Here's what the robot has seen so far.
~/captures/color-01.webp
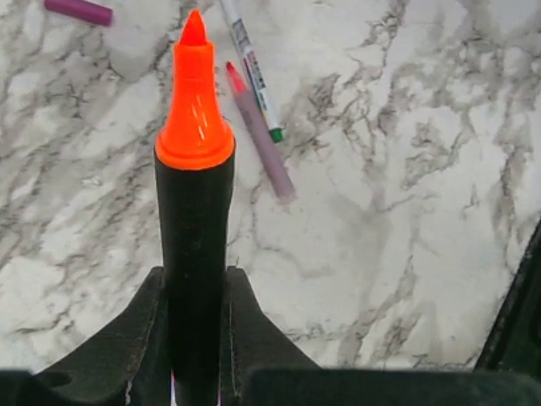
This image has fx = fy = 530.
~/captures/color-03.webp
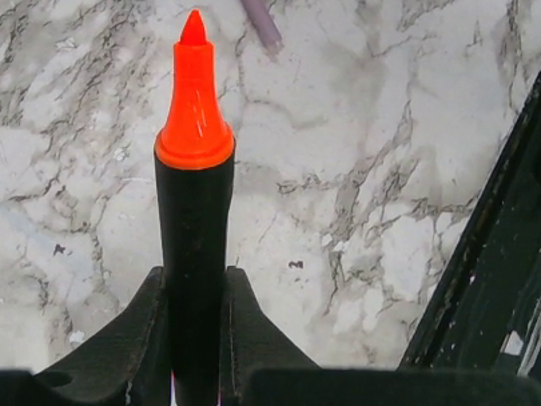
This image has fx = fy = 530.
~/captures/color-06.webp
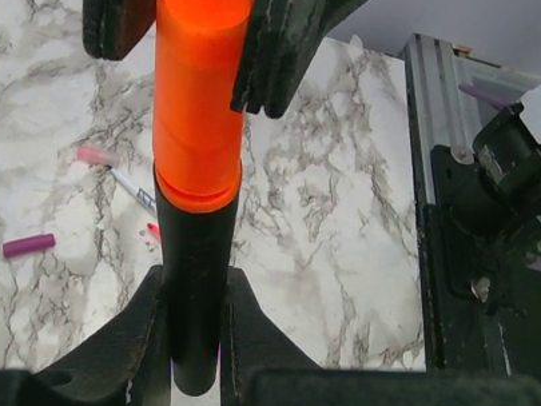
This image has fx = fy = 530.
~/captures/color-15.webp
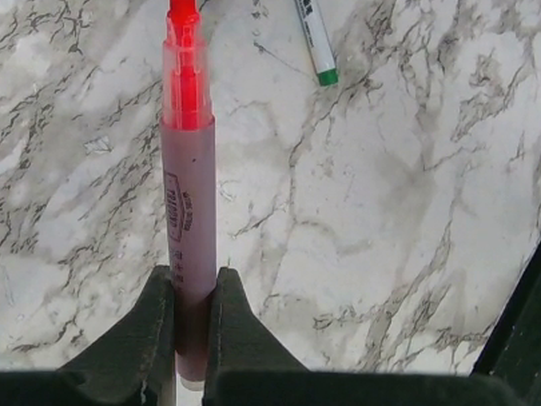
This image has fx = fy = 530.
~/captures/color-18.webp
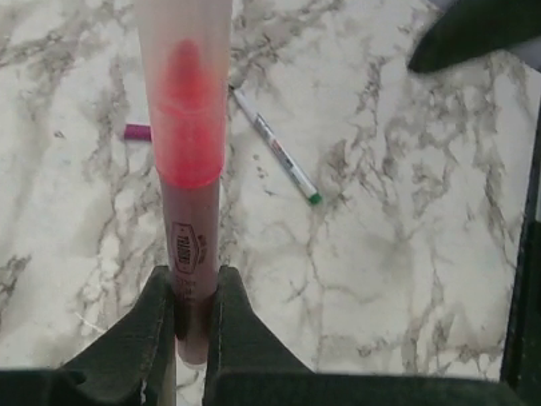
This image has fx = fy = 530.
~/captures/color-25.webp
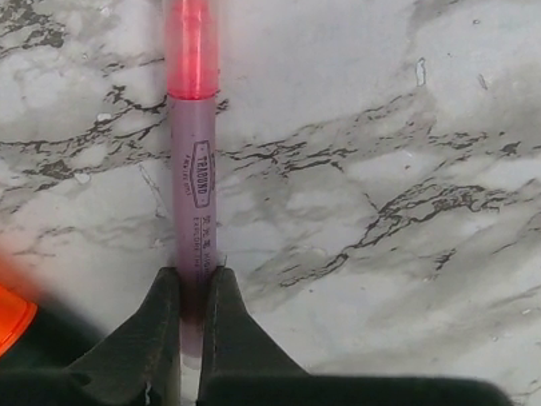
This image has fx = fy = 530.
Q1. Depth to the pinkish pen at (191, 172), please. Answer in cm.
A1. 12.8 cm

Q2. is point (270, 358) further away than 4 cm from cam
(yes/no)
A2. Yes

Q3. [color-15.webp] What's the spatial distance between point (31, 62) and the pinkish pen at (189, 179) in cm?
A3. 14.5 cm

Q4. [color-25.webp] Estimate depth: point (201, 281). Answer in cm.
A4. 14.0 cm

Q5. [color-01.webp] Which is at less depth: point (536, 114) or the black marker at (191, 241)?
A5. The black marker at (191, 241)

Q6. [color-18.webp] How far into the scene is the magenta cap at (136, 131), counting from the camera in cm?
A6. 42.0 cm

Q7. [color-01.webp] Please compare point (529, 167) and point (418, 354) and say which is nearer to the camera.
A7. Point (418, 354)

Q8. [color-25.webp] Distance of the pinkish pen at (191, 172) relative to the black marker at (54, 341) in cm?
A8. 6.3 cm

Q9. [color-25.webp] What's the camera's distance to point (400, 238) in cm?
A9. 15.4 cm

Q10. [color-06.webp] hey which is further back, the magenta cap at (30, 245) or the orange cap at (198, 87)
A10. The magenta cap

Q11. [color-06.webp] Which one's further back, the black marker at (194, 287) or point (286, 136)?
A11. Point (286, 136)

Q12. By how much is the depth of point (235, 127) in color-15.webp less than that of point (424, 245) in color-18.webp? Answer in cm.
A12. 23.3 cm

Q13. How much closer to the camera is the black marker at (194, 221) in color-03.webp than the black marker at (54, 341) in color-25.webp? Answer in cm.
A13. 3.1 cm

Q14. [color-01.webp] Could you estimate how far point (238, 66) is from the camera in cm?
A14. 37.1 cm

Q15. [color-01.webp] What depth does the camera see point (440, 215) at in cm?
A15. 41.0 cm

